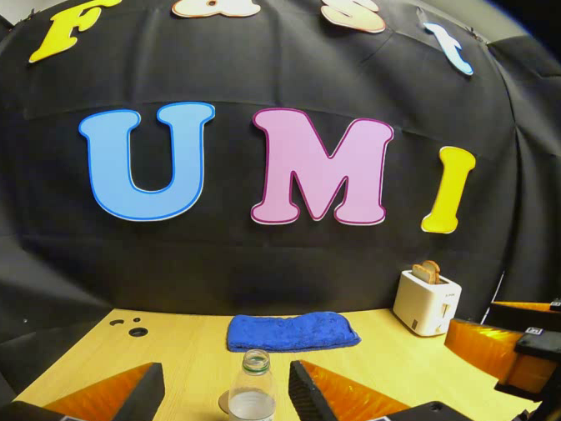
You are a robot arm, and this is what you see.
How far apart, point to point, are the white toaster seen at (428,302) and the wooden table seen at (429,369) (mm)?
221
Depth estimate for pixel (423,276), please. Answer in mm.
715
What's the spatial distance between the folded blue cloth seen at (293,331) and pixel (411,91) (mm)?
856
